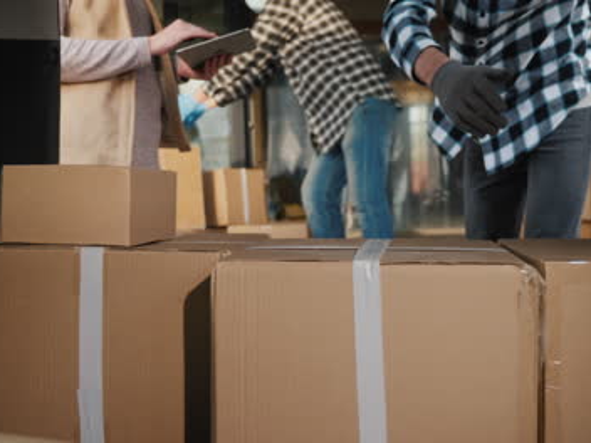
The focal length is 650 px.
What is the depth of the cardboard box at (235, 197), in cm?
325.0
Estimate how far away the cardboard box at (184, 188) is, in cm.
304.1
